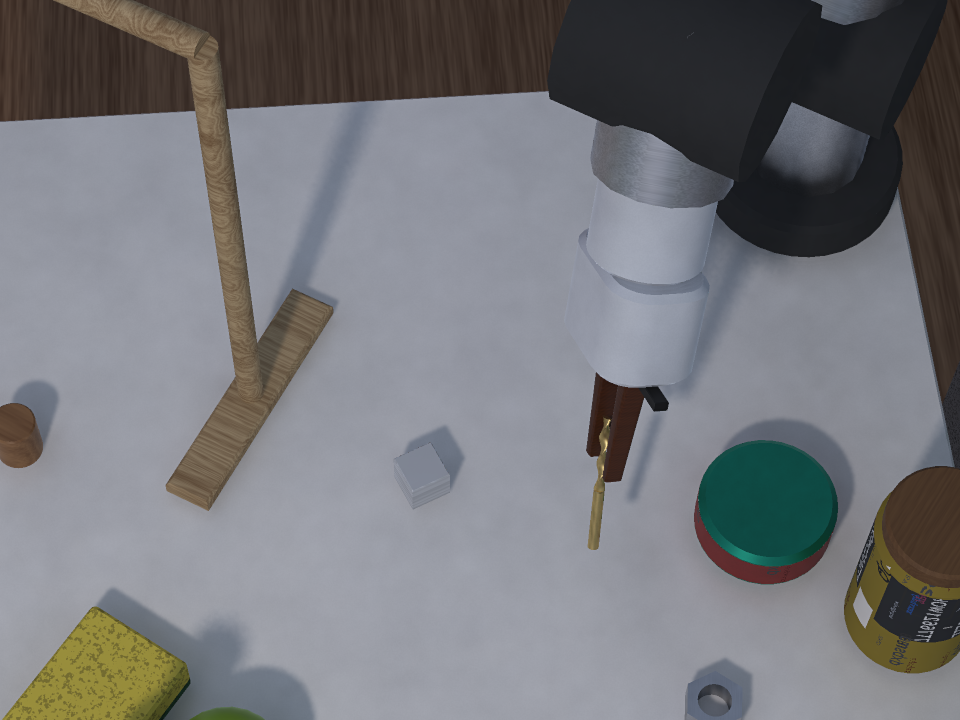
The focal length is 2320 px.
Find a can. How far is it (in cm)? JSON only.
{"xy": [765, 512], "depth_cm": 140.0}
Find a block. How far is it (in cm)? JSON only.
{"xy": [421, 475], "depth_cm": 141.9}
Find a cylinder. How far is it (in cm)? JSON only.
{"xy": [19, 436], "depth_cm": 141.7}
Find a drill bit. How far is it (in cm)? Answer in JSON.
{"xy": [599, 490], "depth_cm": 133.8}
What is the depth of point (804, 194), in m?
1.51
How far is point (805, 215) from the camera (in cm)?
150.6
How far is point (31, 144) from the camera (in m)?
1.56
